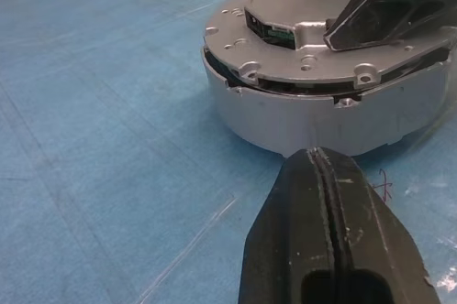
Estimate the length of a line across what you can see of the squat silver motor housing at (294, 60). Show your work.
Actual size ≈ 8.0 cm
Edge pixels: (204, 62), (451, 58)
Apparent size = sqrt((451 - 204)^2 + (62 - 58)^2) = 247 px
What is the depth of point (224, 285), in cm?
10.2
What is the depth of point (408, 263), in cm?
6.0
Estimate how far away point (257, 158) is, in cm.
13.7
